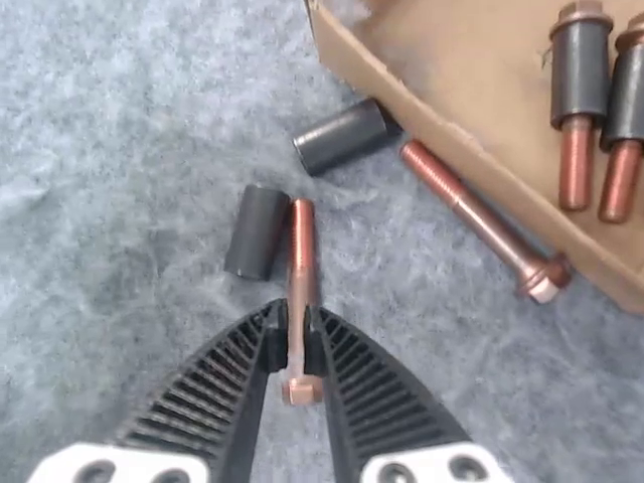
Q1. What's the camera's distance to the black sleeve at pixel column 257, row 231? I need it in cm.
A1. 18

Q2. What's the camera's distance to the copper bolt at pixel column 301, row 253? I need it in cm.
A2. 18

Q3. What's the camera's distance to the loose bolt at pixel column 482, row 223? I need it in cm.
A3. 17

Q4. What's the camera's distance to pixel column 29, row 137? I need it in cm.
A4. 21

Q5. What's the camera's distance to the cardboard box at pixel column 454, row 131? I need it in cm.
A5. 15

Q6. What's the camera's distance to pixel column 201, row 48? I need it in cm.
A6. 21

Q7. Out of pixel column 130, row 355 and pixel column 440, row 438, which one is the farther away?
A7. pixel column 130, row 355

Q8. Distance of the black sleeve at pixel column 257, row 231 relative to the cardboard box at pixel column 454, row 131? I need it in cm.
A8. 8

